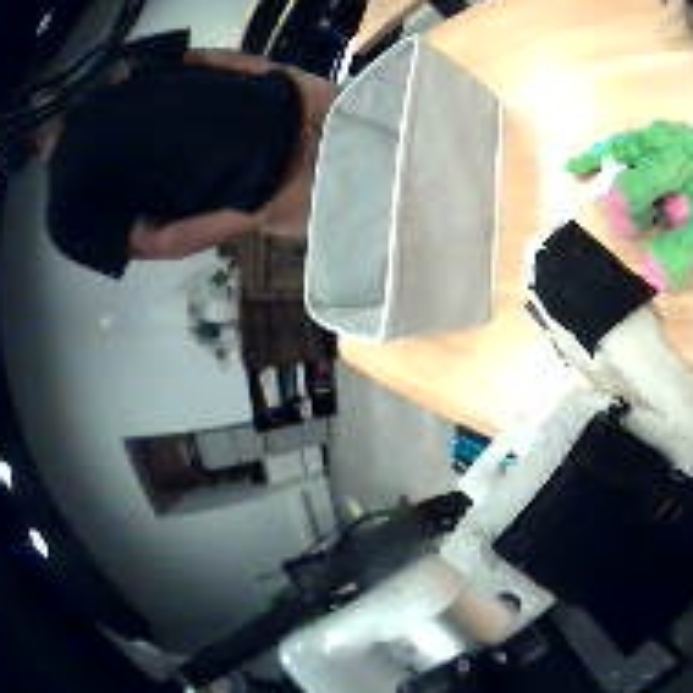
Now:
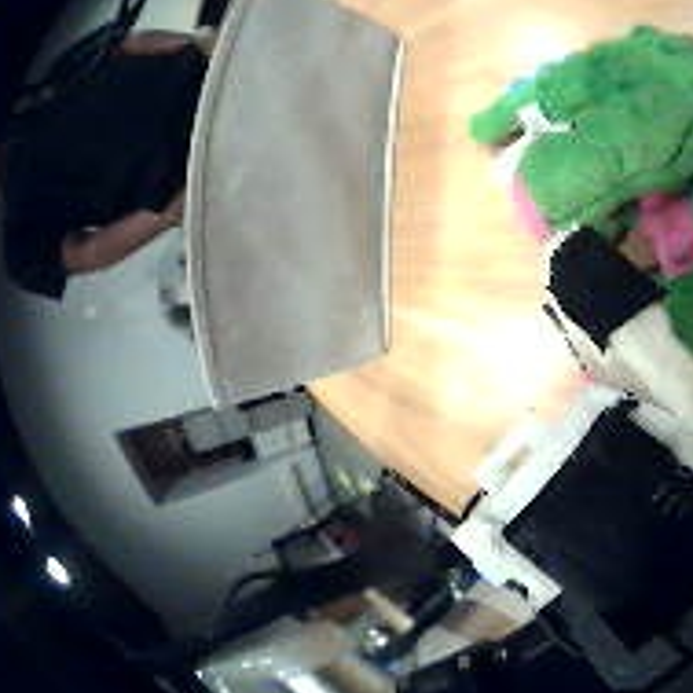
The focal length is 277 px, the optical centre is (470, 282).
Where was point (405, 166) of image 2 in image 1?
[508, 189]
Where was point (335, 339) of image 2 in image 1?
[461, 302]
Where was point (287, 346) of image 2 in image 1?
[436, 300]
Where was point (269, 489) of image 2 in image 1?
[277, 513]
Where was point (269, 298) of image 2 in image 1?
[432, 262]
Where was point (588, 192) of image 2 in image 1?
[642, 193]
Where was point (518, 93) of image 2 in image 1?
[599, 148]
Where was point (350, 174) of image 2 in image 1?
[477, 190]
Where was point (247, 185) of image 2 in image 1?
[427, 184]
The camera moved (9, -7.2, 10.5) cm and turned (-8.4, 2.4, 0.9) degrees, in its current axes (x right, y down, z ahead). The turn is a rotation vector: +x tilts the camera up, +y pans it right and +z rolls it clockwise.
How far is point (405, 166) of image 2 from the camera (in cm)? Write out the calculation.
Match in image 1: (508, 189)
Lens distortion: too large to triangulate
Estimated depth ≈ 22.7 cm
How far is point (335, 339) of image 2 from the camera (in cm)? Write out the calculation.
Match in image 1: (461, 302)
Lens distortion: too large to triangulate
Estimated depth ≈ 21.8 cm
